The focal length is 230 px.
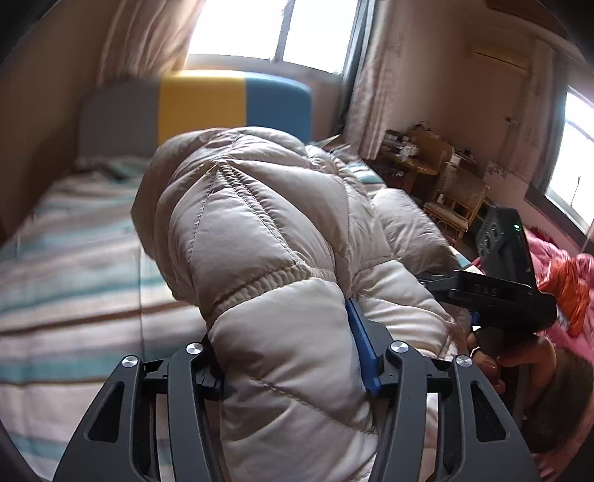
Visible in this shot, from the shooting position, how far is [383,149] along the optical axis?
1553mm

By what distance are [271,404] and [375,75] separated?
1.722 metres

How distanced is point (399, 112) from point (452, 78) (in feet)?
3.738

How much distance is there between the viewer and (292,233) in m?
0.098

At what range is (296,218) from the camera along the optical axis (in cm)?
10.4

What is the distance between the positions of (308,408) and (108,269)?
0.343 meters

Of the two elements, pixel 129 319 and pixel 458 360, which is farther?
pixel 129 319

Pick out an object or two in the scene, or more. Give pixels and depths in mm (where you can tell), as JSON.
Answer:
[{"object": "bed", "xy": [67, 281]}, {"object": "cream quilted puffer jacket", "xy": [259, 237], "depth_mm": 89}]

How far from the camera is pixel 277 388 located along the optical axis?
6.7 centimetres

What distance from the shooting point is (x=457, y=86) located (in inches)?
67.55

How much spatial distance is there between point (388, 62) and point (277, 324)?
177.1cm

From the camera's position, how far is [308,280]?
90 mm

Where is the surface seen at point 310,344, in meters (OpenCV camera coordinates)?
(0.004, 0.033, 0.077)

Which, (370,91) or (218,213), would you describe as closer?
(218,213)

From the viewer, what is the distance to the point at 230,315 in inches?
3.01

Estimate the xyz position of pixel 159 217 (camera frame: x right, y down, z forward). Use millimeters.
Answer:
(-80, -19, 115)

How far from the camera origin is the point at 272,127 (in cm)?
97.0

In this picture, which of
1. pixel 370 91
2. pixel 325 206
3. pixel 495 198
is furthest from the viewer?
pixel 495 198
